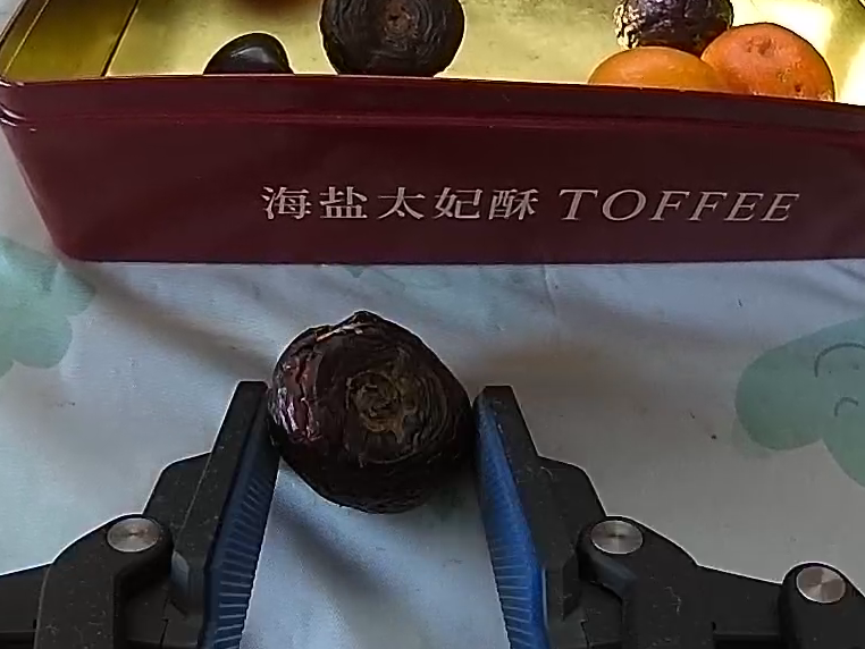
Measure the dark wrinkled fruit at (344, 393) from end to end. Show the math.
True size ≈ 3.4 cm
Edges: (292, 341), (438, 487)
Size in pixels = √((438 − 292)² + (487 − 341)²) = 206 px
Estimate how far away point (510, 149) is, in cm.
13.0
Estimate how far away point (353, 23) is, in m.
0.18
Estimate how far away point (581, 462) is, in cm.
12.5
